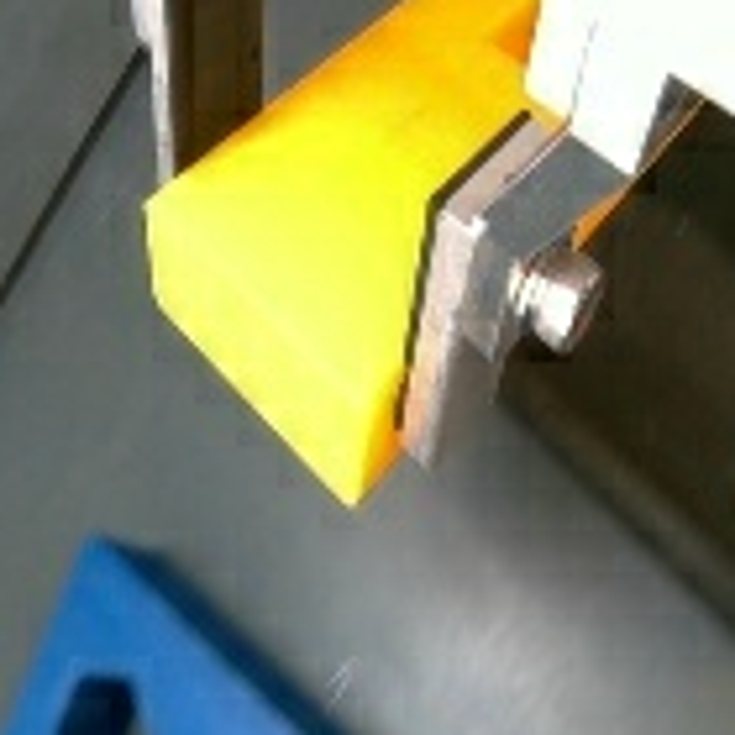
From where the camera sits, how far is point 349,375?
136 mm

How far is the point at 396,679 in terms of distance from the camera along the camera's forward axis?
0.311 metres

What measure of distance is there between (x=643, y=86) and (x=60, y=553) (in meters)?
0.331

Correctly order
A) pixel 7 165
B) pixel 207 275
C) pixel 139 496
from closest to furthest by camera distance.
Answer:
pixel 207 275 < pixel 139 496 < pixel 7 165

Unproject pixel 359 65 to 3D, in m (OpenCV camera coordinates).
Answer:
(-0.002, -0.048, 0.180)

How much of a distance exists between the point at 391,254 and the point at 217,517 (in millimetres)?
218

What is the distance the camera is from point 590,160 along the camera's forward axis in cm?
11.3

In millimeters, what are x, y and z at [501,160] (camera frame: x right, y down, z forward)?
(18, -21, 119)

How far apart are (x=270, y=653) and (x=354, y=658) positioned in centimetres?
3.6

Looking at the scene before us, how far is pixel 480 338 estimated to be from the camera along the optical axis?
0.394ft

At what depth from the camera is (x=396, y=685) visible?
310 mm

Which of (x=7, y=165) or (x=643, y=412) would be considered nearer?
(x=643, y=412)

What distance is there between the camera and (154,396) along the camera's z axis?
0.369 meters

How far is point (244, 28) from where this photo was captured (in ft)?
0.514

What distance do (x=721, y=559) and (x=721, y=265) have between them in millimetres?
99

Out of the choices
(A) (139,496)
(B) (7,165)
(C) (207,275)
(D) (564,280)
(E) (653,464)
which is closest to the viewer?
(D) (564,280)

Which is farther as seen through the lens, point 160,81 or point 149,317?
point 149,317

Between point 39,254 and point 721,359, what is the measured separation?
310 mm

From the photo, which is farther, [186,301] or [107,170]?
[107,170]

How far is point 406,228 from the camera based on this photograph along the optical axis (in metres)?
0.154

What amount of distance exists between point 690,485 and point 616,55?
0.211 m

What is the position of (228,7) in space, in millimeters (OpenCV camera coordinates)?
(-26, -49, 151)

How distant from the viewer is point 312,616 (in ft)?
1.068
